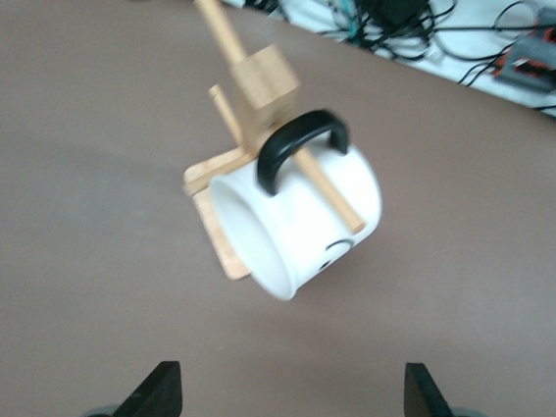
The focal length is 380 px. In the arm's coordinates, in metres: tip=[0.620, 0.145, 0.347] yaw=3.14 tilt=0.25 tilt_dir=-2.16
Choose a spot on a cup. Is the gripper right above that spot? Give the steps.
Cup: pixel (293, 220)
Going straight down, the gripper lands at: (274, 317)
Error right in the picture: about 0.005 m
Error up in the picture: about 0.080 m
Picture right, in the arm's axes = (cos(yaw), sin(yaw)) = (cos(3.14), sin(3.14)) = (-1.000, 0.002)
Picture up, in the arm's axes = (-sin(yaw), cos(yaw)) = (-0.002, -1.000)
Move = error right * picture right + error up * picture up = 0.005 * (-1.000, 0.002) + 0.080 * (-0.002, -1.000) = (-0.005, -0.080) m
Target = tip + move = (0.620, 0.145) + (-0.005, -0.080) = (0.615, 0.065) m
Distance to move = sqrt((-0.005)^2 + (-0.080)^2) = 0.080 m
Lined up (within 0.02 m)? 0.080 >= 0.02, so no
